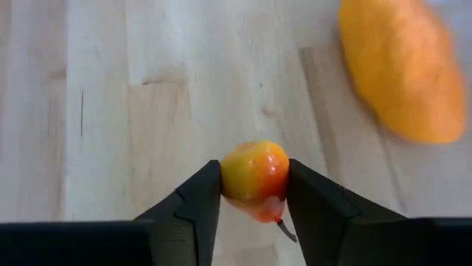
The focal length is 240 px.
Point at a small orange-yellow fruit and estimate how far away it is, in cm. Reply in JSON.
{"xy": [254, 171], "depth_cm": 8.9}
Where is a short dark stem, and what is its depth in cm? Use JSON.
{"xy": [284, 230], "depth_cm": 15.5}
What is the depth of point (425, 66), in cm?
13.2
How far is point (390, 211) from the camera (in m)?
0.062
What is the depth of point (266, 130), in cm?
17.1
